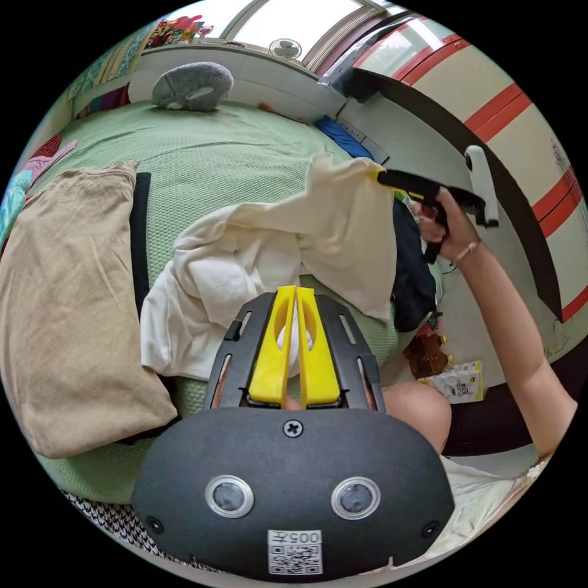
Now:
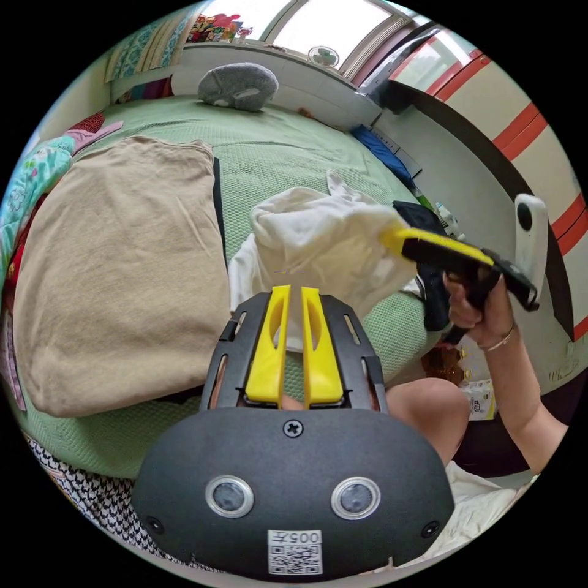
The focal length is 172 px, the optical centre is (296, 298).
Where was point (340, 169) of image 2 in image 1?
[294, 163]
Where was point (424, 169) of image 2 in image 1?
[391, 157]
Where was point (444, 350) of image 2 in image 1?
[424, 338]
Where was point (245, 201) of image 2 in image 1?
[176, 217]
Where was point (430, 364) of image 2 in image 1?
[412, 352]
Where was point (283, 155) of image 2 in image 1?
[228, 155]
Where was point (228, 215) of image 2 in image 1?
[154, 240]
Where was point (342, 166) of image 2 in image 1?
[298, 160]
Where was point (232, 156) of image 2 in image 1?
[169, 166]
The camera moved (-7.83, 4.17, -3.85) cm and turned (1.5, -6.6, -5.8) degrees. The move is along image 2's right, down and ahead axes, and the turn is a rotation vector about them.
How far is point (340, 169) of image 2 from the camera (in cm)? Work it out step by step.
In image 1: (294, 163)
Lens distortion: too large to triangulate
Depth ≈ 62.2 cm
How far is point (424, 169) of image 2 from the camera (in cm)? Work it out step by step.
In image 1: (391, 157)
Lens distortion: too large to triangulate
Depth ≈ 108.0 cm
